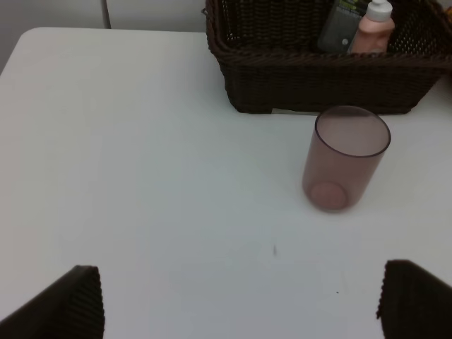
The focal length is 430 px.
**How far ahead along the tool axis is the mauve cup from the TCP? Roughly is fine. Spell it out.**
thirty centimetres

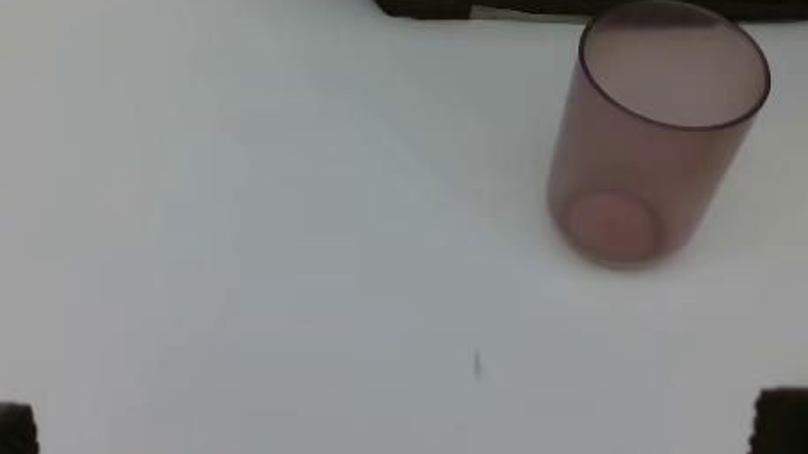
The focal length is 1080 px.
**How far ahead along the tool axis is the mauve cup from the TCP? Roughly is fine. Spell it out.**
thirty centimetres

